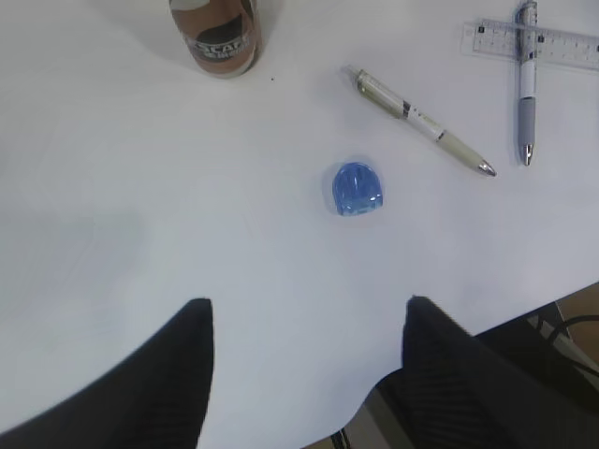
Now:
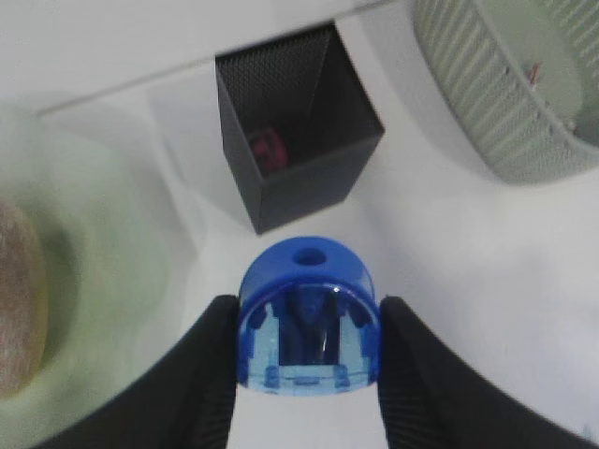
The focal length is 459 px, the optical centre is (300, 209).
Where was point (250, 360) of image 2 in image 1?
moved
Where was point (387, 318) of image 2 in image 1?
on the gripper
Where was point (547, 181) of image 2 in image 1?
out of view
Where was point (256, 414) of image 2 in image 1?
out of view
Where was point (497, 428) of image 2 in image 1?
on the gripper
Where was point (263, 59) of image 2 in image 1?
out of view
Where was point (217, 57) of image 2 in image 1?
out of view
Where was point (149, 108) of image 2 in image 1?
out of view
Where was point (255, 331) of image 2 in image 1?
moved
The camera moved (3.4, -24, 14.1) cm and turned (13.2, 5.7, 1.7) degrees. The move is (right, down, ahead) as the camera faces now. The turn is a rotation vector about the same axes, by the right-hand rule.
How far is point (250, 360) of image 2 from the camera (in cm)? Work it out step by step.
In image 1: it moved, so can't triangulate
Estimated depth ≈ 10.4 cm
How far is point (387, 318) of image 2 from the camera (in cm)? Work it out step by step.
In image 1: it moves with the camera, so can't triangulate
Estimated depth ≈ 10.5 cm
